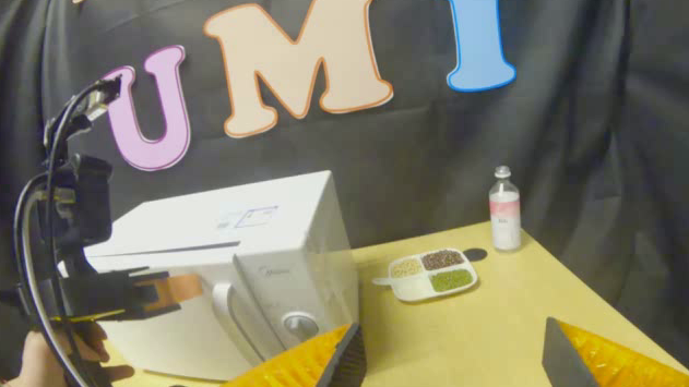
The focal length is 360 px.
Input: Which of the point at [366, 144] and the pale vertical handle at [228, 318] is at the greater distance from the camera?
A: the pale vertical handle at [228, 318]
B: the point at [366, 144]
Output: B
Input: Which of the round knob at [300, 324] and the point at [620, 204] is at the greater distance from the camera?
A: the round knob at [300, 324]
B: the point at [620, 204]
Output: B
Input: Which of the point at [211, 130] and the point at [174, 255] is at the greater distance from the camera?
A: the point at [211, 130]
B: the point at [174, 255]
Output: A
Input: Which of the point at [305, 331] and the point at [608, 124] is at the greater distance from the camera?
A: the point at [305, 331]
B: the point at [608, 124]
Output: B
Input: Determine whether the point at [535, 144] is located at a distance greater than 1 m from the camera.
A: No
B: Yes
Output: A
